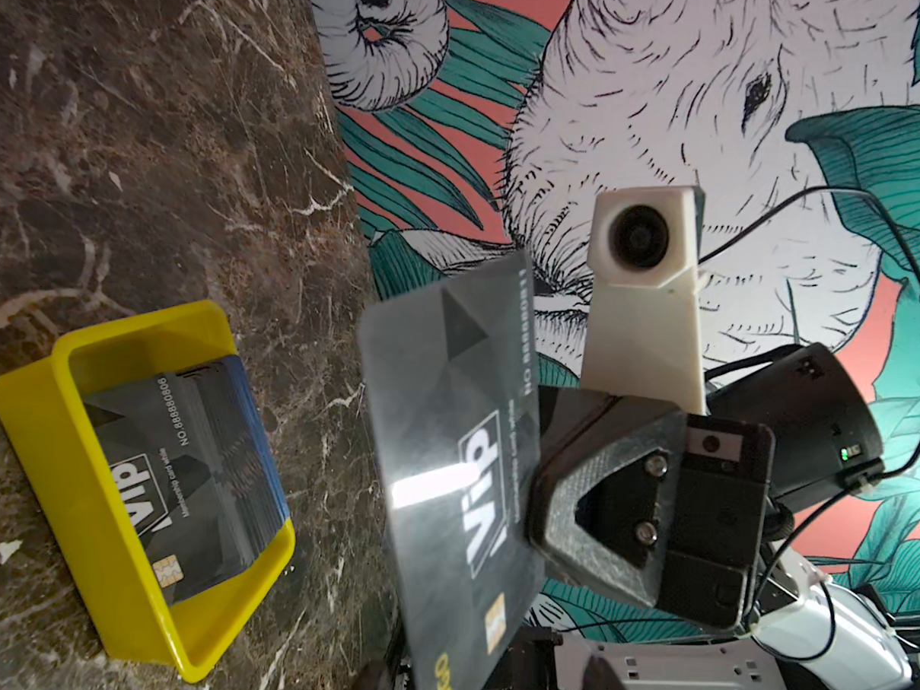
[request] Which vertical edge of the picture, right or left, is furthest from the yellow tray at 51,451?
Options: right | left
[reply] right
[request] Which direction, left or right, would you tug the yellow tray at 51,451 to get it farther from the middle of the image?
Options: right | left
[reply] left
